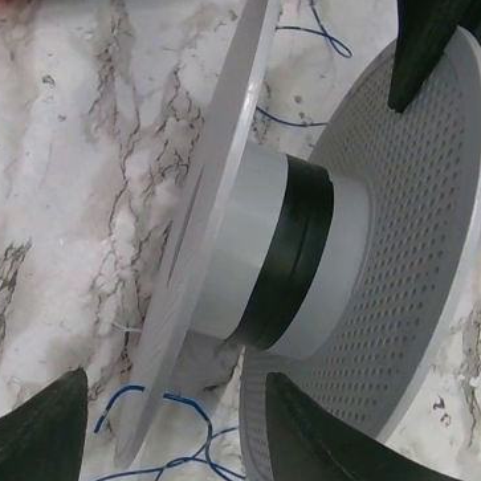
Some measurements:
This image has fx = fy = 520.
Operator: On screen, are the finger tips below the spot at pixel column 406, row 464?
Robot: No.
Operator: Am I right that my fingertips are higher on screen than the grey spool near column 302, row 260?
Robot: No.
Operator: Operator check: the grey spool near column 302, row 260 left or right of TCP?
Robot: Right.
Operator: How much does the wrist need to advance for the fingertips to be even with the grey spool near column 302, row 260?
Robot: 5.1 centimeters.
